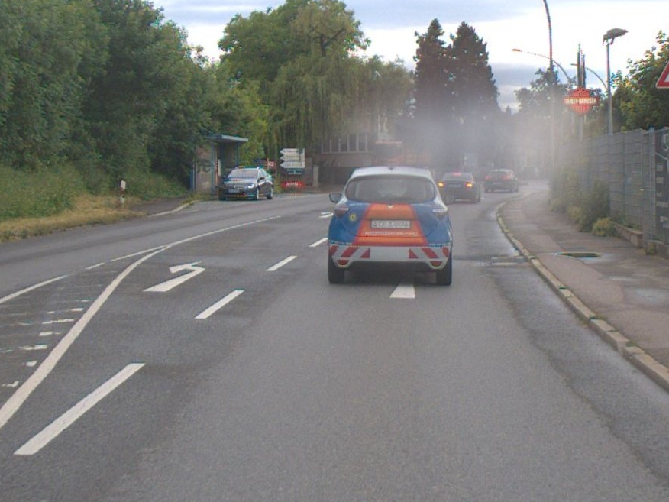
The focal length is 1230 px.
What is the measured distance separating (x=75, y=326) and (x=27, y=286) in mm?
4524

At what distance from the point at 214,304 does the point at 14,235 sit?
44.3ft

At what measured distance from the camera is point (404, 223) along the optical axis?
15.9 m

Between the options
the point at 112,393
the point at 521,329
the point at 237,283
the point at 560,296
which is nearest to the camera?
the point at 112,393

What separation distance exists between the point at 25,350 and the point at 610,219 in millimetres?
18952

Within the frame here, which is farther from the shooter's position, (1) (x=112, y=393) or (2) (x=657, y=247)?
(2) (x=657, y=247)

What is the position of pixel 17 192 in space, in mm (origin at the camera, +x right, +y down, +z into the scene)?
(-8217, -1459, 32140)

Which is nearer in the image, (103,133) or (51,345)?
(51,345)

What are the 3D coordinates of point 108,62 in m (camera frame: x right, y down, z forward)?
(-8.58, -6.84, 46.82)

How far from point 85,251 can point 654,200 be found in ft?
34.4

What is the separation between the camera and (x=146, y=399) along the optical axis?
27.3ft

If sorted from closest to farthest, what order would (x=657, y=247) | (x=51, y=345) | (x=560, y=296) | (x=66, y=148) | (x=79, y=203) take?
(x=51, y=345), (x=560, y=296), (x=657, y=247), (x=79, y=203), (x=66, y=148)

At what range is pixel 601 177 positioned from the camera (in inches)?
1201

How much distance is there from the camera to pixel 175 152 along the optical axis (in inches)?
2339

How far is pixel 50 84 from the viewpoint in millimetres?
40297

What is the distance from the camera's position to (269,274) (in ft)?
58.6

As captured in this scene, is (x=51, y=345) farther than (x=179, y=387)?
Yes

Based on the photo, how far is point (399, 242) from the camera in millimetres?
15795

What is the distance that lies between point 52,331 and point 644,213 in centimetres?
1489

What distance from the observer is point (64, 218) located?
31.1 m

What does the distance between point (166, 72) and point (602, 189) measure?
2418cm

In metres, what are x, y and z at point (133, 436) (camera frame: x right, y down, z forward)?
(-1.15, 1.00, 7.15)

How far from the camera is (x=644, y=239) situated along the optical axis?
2350 centimetres
